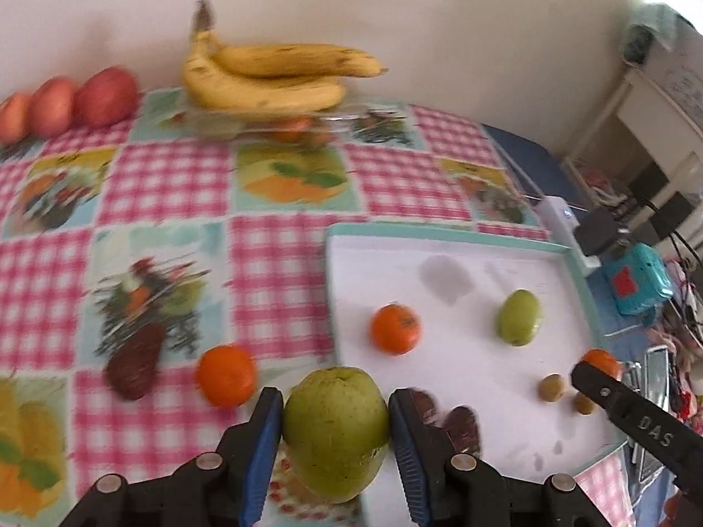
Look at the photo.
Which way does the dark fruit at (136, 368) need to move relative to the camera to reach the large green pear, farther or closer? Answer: closer
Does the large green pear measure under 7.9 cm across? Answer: yes
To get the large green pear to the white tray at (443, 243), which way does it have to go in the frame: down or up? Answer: up
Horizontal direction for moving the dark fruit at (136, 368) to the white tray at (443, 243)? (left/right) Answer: right
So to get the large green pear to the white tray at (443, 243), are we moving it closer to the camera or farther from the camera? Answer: farther
